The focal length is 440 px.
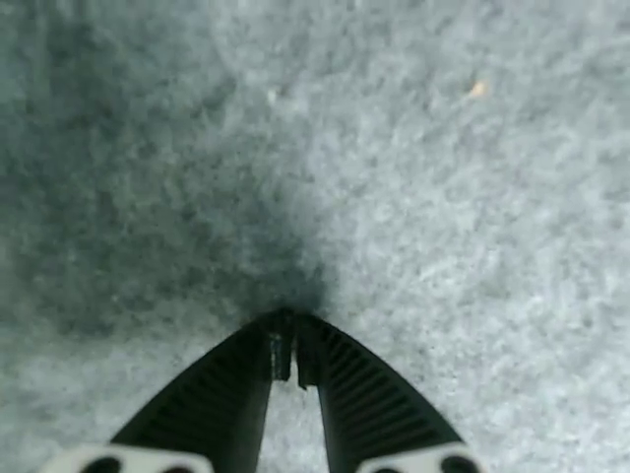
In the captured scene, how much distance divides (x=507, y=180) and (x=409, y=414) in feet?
0.18

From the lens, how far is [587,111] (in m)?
0.10

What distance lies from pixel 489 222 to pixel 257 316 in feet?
0.20

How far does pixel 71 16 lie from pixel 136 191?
0.04 meters

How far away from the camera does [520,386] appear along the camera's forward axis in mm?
118

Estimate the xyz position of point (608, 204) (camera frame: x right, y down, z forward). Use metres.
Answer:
(0.064, -0.007, 0.101)

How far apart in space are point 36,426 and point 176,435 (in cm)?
7.2

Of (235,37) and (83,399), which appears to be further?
(83,399)

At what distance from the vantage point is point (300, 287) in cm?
10.9

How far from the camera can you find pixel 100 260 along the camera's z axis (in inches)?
4.25

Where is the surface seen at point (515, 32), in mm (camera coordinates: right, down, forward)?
(38, -41, 90)

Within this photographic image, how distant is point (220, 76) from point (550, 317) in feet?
0.32

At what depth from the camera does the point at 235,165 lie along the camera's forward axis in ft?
0.33

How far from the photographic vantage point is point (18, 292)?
0.11 meters

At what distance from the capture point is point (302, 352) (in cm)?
10.7

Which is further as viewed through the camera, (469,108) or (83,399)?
(83,399)

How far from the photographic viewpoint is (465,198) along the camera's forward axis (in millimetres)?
101

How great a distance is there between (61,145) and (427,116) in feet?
0.27

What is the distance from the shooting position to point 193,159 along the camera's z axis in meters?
0.10

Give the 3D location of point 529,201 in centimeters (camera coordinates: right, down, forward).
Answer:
(4.6, -0.8, 10.1)
